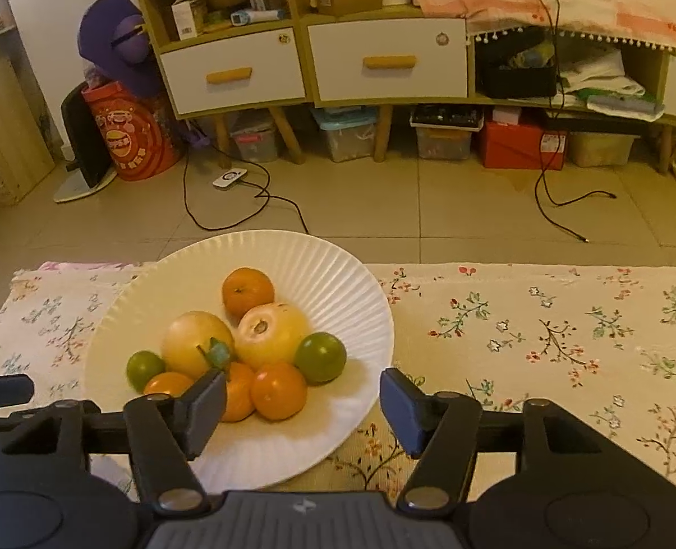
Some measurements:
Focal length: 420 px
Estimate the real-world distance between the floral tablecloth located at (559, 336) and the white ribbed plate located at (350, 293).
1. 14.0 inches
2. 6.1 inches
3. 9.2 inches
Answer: 2
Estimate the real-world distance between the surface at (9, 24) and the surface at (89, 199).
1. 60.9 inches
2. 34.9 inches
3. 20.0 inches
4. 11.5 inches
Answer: 2
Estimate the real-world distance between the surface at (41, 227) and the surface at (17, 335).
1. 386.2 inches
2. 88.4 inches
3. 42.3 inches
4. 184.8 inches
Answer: 3
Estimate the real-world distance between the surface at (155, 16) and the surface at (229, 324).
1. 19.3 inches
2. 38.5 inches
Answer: 2
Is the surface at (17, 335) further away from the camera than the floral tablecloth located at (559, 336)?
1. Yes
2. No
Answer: 1
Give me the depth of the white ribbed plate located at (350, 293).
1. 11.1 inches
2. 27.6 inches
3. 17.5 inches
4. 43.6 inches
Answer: 1
